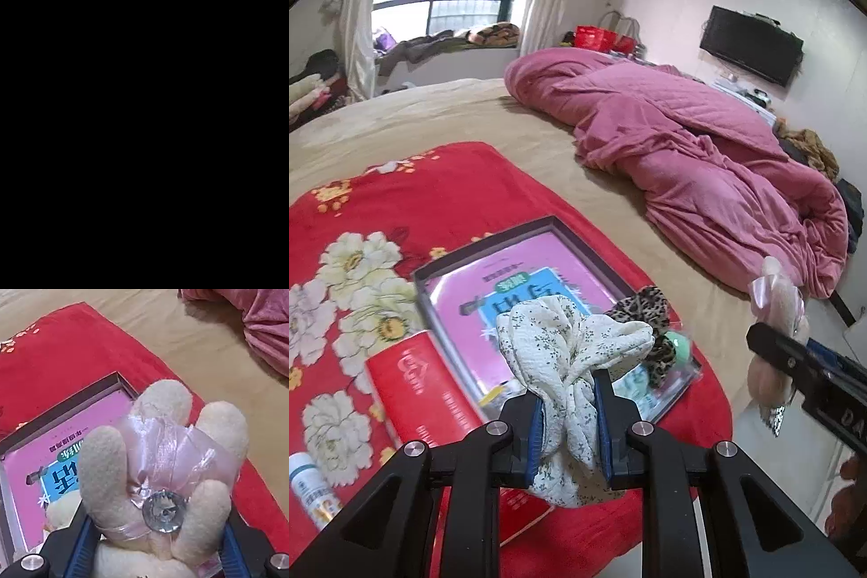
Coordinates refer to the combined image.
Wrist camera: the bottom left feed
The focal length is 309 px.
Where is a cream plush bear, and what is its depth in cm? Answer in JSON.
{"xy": [156, 504], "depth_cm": 10.2}
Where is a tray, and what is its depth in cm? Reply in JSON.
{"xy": [56, 419], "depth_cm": 43.1}
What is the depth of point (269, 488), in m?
0.305
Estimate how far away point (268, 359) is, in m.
0.404
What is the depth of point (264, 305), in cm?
38.1
